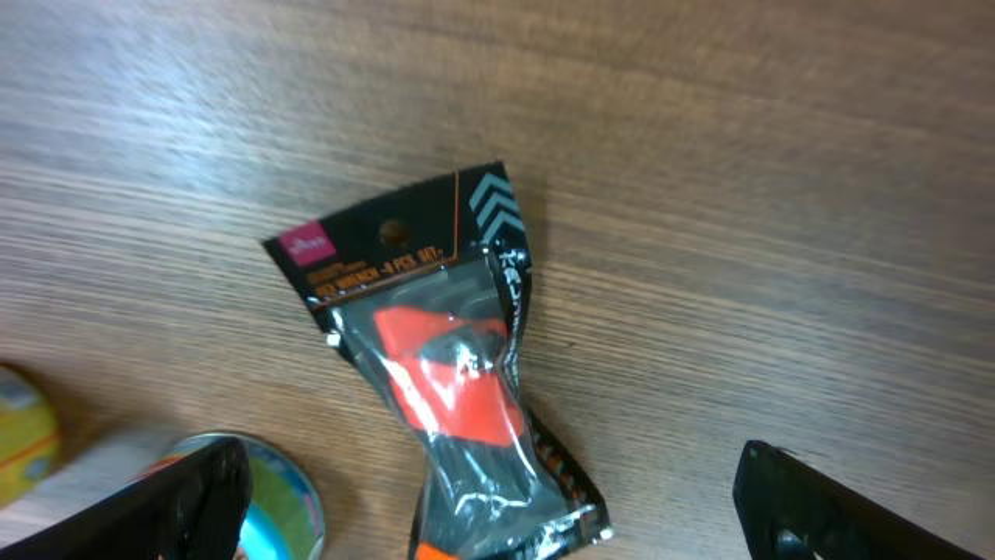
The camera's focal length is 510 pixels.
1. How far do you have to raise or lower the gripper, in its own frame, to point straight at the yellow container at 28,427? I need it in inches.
down: 2.0
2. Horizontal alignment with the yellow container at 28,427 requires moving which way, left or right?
left
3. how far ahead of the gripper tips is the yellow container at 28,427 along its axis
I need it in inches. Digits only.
2.6
